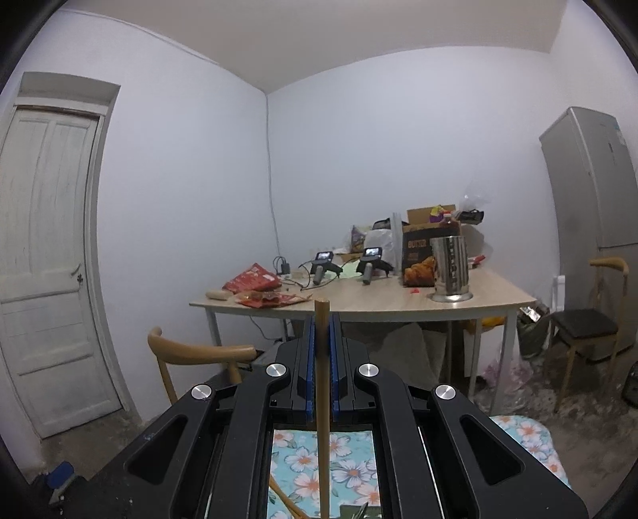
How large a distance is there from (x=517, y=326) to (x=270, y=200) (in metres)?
2.373

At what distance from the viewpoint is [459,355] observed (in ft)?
4.130

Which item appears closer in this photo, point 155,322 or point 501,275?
point 155,322

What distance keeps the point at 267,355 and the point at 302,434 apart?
0.777m

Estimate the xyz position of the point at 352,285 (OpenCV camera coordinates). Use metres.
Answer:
(0.112, 0.092, 1.032)

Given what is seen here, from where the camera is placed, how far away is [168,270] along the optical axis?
4.335ft

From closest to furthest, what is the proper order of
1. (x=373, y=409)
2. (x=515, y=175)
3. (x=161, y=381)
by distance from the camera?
(x=373, y=409)
(x=161, y=381)
(x=515, y=175)

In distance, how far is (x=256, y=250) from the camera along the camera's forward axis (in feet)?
6.958

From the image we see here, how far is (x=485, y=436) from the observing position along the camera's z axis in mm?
44

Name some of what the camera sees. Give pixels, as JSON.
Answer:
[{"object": "wooden utensil handle", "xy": [322, 399]}]

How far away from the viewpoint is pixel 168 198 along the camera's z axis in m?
1.333

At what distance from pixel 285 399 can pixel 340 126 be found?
234.2 cm

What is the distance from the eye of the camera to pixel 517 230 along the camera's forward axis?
1465mm

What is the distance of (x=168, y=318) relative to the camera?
1280mm

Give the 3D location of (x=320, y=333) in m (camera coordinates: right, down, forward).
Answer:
(-0.003, 0.031, 0.104)

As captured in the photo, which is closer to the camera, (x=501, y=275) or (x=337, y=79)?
(x=501, y=275)

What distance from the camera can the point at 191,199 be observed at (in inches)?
59.36

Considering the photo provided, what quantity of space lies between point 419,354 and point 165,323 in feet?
4.845
